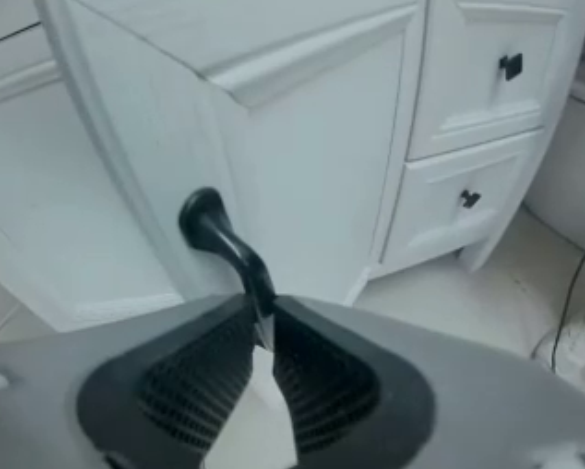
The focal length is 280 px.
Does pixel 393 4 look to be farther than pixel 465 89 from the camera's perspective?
No

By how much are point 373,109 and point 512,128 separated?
0.263 metres

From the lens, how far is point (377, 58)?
21.9cm

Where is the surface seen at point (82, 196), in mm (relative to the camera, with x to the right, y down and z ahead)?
(-230, -29, 259)

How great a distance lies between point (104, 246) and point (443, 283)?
73.5cm

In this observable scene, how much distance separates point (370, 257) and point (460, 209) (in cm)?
18.0

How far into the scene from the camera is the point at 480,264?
69.3 cm

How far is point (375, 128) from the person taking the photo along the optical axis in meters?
0.282

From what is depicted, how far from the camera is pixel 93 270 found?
13.92 inches

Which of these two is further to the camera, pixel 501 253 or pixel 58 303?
pixel 501 253

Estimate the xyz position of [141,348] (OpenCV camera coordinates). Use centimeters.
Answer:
(-4.1, 3.4, 7.3)

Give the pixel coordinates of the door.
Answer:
(281, 82)

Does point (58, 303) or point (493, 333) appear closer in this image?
point (58, 303)

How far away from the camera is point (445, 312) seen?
2.201 feet

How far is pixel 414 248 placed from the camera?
50.2 centimetres

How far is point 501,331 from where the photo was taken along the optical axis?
2.105ft

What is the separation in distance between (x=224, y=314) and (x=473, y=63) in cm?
34.5

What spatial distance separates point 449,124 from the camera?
307mm
